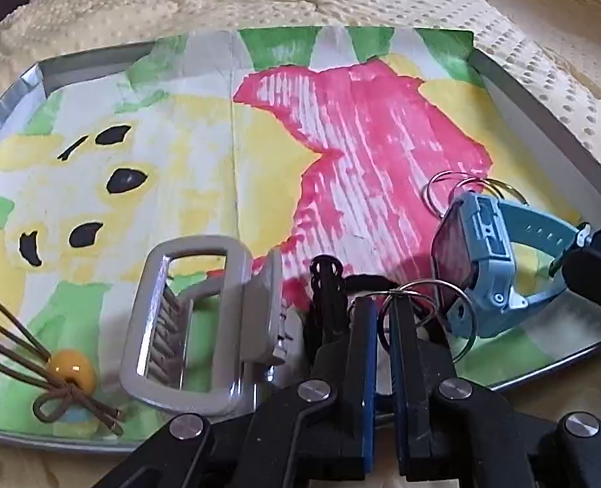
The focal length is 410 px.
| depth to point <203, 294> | 15.5 centimetres. |
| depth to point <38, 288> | 15.7 centimetres. |
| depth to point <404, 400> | 7.6 centimetres. |
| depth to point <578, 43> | 54.6 centimetres. |
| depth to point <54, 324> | 14.7 centimetres. |
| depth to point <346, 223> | 18.9 centimetres. |
